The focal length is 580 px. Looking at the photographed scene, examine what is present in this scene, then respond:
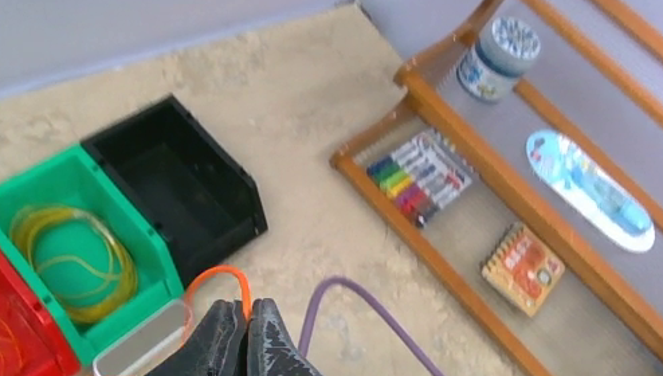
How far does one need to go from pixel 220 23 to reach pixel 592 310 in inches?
24.76

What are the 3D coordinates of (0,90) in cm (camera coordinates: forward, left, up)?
(64.8, 39.0, 11.5)

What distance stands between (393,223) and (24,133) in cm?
44.9

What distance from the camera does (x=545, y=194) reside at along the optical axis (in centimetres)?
65.0

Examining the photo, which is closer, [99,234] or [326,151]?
[99,234]

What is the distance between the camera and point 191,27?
2.548 feet

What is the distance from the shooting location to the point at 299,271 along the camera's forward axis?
2.176ft

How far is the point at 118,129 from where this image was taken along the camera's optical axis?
58.7cm

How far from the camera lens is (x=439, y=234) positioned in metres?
0.75

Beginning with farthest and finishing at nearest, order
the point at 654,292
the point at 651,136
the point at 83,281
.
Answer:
1. the point at 651,136
2. the point at 654,292
3. the point at 83,281

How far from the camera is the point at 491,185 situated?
0.78 m

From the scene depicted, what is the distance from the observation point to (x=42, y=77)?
26.59 inches

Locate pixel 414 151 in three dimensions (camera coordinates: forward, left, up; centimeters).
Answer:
(77.3, -10.6, 4.7)

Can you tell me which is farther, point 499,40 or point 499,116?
point 499,116

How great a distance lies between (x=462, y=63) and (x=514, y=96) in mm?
83

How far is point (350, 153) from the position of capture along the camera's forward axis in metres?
0.74

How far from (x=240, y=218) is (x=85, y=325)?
20.3 centimetres
